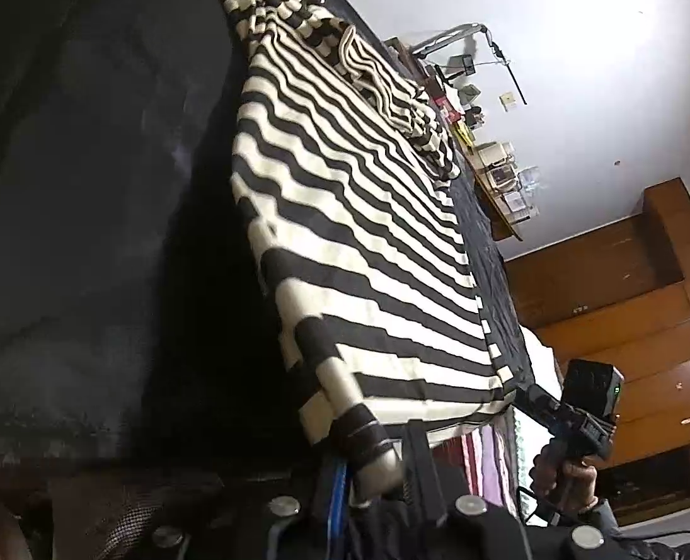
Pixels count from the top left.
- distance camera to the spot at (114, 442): 92 millimetres
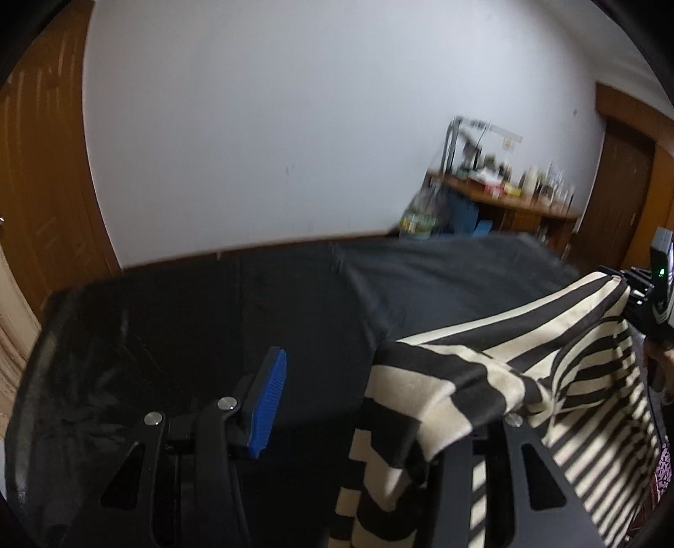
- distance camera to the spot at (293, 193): 1448 millimetres
